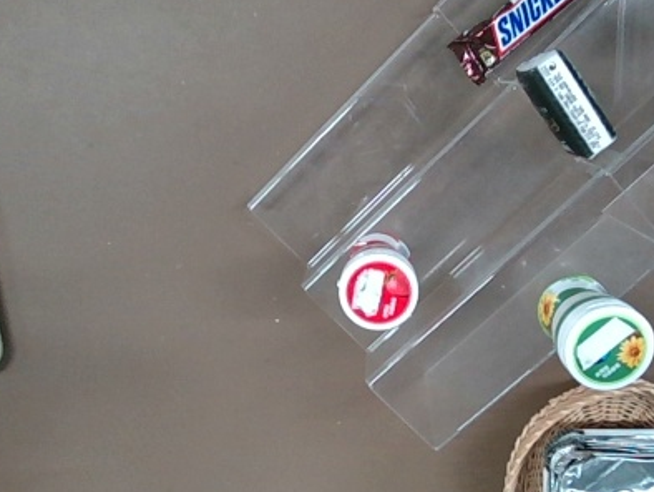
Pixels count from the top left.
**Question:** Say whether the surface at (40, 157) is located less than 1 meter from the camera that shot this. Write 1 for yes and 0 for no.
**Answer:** 1

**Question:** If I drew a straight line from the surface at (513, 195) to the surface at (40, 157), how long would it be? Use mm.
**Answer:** 417 millimeters

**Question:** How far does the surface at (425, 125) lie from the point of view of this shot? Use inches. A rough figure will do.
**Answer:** 23 inches

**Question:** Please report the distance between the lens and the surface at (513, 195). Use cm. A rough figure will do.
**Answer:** 58 centimeters

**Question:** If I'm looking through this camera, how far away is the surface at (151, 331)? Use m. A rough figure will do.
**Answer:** 0.64 meters

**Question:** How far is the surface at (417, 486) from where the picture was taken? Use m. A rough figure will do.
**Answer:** 0.65 meters

